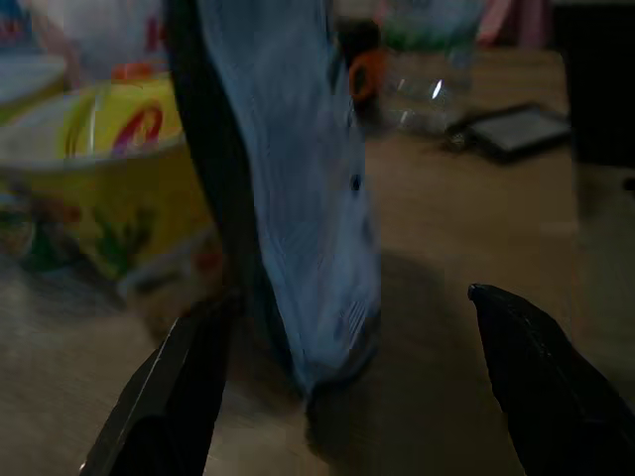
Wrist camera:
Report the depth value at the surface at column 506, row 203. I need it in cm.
24.6 cm
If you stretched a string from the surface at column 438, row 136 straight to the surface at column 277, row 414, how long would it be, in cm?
25.1 cm
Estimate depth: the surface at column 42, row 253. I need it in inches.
8.2 in
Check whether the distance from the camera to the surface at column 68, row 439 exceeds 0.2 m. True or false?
false
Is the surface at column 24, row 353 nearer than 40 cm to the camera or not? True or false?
true
